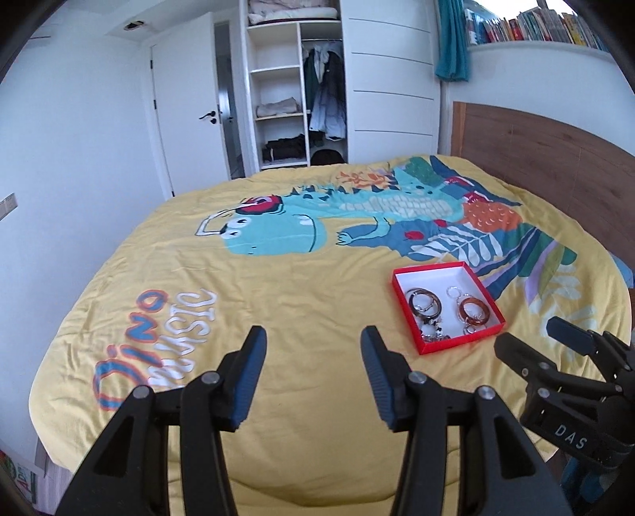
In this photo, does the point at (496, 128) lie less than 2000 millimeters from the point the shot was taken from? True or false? True.
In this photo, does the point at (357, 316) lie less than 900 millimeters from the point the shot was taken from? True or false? True.
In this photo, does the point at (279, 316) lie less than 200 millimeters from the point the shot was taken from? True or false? False.
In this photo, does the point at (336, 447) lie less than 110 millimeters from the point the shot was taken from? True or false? False.
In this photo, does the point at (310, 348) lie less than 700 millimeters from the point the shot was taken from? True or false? True.
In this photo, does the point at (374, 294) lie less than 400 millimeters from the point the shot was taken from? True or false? False.
